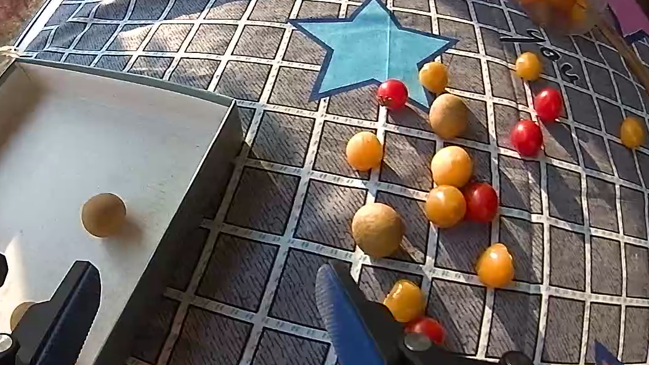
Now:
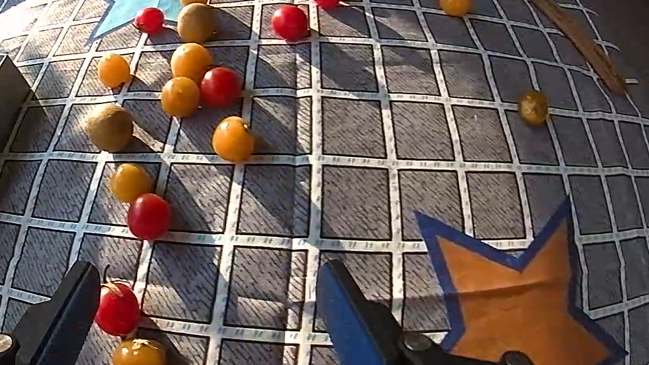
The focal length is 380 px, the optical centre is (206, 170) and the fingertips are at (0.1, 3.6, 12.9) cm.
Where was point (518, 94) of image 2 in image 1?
out of view
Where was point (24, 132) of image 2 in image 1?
[243, 200]
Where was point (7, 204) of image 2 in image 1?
[232, 295]
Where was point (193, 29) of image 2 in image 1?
[450, 124]
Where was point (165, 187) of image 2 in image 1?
[427, 303]
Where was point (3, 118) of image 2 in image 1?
[217, 177]
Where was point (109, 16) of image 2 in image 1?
[331, 68]
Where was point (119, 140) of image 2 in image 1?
[389, 248]
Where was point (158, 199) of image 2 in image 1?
[435, 323]
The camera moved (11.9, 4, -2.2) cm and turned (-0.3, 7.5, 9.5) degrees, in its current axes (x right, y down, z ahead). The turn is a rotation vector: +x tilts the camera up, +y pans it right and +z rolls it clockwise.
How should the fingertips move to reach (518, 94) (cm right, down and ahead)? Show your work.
In image 1: out of view, so can't triangulate
Depth by eye ~ 17.5 cm
Right of the camera ~ 19.7 cm
Down from the camera ~ -4.8 cm
Offset = (right, down, depth) - fingertips = (19.7, -4.8, 17.5) - (0.1, 3.6, 12.9) = (19.6, -8.4, 4.6) cm
Between the fingers? no
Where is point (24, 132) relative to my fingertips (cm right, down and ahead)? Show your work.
In image 1: (243, 200)
Lens distortion: too large to triangulate
Depth by eye ~ 23.5 cm
Right of the camera ~ -12.3 cm
Down from the camera ~ -2.6 cm
Offset = (right, down, depth) - fingertips = (-12.3, -2.6, 23.5) - (0.1, 3.6, 12.9) = (-12.4, -6.2, 10.6) cm
Between the fingers? no
